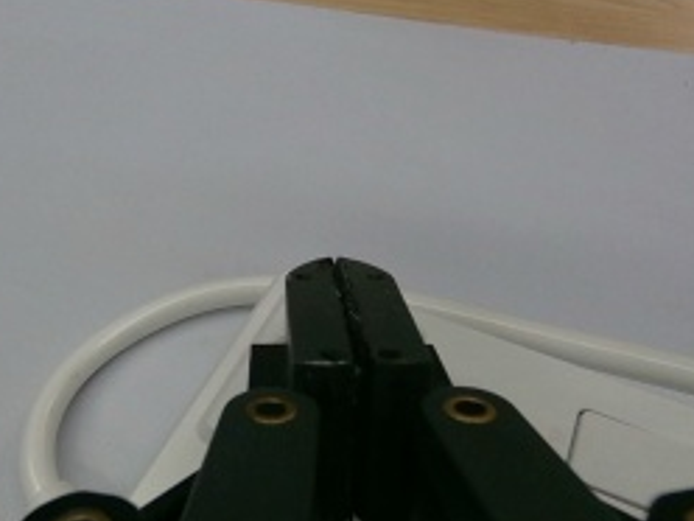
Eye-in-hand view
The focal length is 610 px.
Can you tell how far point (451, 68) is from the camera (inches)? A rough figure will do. 9 inches
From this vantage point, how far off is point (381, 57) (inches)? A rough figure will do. 9 inches
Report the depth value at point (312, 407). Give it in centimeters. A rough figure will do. 7 centimeters
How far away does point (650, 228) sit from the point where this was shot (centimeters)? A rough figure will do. 17 centimeters
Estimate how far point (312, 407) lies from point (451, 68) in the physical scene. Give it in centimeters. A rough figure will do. 18 centimeters
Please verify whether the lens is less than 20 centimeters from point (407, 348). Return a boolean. True
